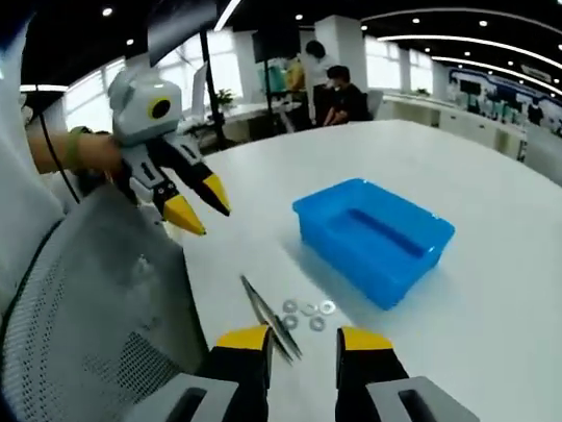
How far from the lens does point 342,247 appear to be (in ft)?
0.690

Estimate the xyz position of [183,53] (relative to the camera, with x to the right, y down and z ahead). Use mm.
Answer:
(-1871, -2900, 3016)

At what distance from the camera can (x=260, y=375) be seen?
6.0 cm

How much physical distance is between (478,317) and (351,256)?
16.5cm

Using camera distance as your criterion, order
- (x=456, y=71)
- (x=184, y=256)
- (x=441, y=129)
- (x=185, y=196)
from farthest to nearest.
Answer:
(x=456, y=71) → (x=441, y=129) → (x=185, y=196) → (x=184, y=256)

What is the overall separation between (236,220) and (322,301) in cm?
20.3

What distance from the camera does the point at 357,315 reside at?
187 mm

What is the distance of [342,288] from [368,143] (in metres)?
0.572

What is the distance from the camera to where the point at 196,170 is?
22.6cm

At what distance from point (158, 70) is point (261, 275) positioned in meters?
4.419

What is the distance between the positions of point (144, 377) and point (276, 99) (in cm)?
249.4

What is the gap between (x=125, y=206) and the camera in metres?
0.250

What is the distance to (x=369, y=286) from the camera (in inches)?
7.50

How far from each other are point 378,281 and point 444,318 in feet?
0.295

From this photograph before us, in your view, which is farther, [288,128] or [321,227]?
[288,128]

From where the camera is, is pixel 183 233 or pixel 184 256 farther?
pixel 183 233

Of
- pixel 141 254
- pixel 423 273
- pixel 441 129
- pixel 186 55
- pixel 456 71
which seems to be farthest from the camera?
pixel 456 71

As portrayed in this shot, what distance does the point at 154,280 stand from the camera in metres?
0.232

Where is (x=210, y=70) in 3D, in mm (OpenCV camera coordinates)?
(-330, -631, 811)

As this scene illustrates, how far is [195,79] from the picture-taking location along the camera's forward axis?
87.1 cm

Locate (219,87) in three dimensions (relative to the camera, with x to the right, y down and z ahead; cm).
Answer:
(-121.9, -234.5, 360.1)

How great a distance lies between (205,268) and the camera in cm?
27.2

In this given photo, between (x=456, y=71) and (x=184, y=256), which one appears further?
(x=456, y=71)
